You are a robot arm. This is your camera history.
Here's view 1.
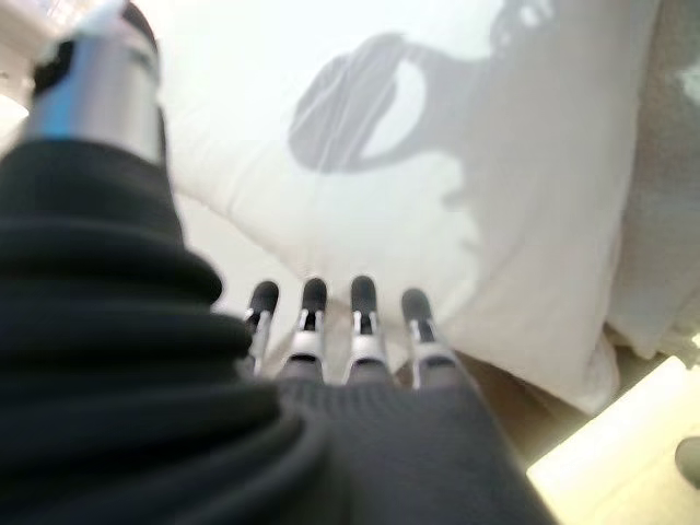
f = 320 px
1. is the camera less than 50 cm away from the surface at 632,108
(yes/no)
Yes.
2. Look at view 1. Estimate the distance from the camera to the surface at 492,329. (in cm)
23.7
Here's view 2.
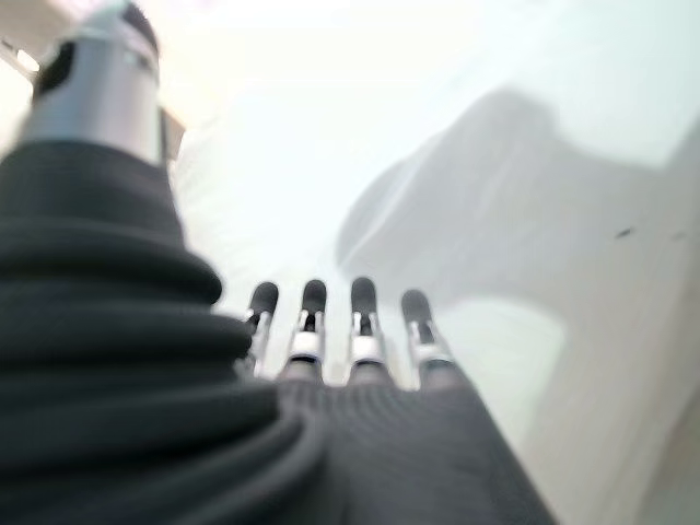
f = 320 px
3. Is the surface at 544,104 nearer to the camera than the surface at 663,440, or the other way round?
surface at 663,440
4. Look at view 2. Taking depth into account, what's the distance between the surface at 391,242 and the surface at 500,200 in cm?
9.4
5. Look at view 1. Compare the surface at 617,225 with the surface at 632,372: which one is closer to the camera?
surface at 617,225
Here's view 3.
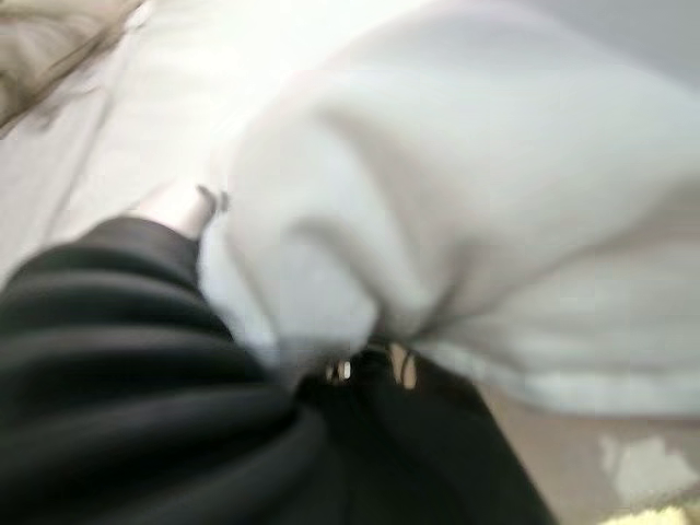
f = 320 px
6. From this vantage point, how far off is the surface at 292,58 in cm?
35.9
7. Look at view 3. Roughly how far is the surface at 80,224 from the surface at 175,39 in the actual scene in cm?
27.1
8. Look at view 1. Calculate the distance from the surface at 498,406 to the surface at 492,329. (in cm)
14.6
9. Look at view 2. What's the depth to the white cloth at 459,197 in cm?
25.7
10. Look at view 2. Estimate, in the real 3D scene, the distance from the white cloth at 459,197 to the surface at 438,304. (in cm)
8.7
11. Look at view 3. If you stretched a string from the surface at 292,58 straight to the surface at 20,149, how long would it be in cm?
47.5
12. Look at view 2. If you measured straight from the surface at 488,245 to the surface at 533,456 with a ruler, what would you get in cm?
15.2
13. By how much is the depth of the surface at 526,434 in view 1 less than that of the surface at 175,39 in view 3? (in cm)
10.9
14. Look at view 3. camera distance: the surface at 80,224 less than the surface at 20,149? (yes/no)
Yes.
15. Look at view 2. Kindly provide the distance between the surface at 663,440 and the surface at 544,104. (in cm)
26.3
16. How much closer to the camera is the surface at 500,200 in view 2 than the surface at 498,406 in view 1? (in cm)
6.6
